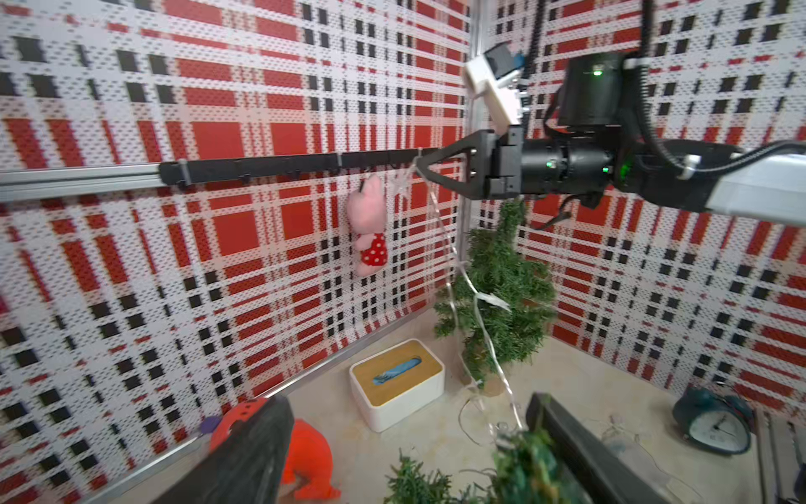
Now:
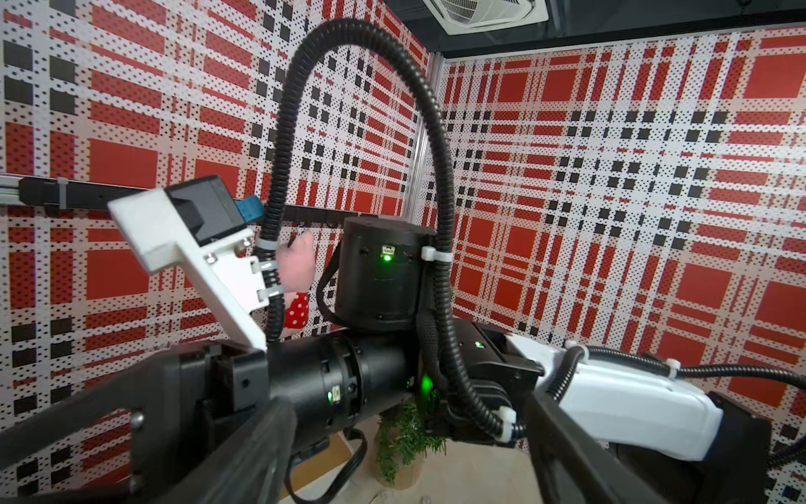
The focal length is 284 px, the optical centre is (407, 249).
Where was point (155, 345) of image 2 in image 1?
[274, 288]
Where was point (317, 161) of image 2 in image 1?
[372, 102]
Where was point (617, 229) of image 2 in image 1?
[747, 102]
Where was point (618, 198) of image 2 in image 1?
[751, 57]
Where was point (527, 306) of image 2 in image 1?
[617, 218]
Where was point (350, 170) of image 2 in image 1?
[405, 105]
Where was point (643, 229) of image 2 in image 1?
[791, 93]
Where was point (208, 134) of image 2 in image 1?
[274, 96]
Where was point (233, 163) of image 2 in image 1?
[299, 120]
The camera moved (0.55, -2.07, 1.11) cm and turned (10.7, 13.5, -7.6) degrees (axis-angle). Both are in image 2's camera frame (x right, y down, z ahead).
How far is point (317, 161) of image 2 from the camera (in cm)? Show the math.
Same point in image 1: (372, 102)
Lens distortion: small, but non-square pixels can throw off triangulation
Estimated depth ~ 63.4 cm
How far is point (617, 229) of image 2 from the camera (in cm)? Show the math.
Same point in image 1: (747, 102)
Lens distortion: small, but non-square pixels can throw off triangulation
Estimated depth ~ 64.5 cm
